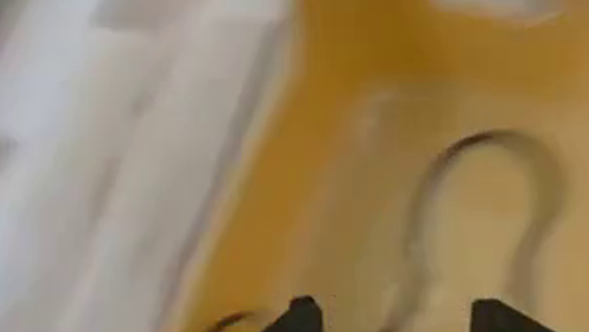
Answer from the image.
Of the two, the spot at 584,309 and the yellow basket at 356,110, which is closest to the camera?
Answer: the spot at 584,309
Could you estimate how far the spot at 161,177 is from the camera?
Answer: 0.223 metres
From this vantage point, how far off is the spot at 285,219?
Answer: 0.192 metres
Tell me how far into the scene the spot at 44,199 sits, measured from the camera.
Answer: 0.229 metres
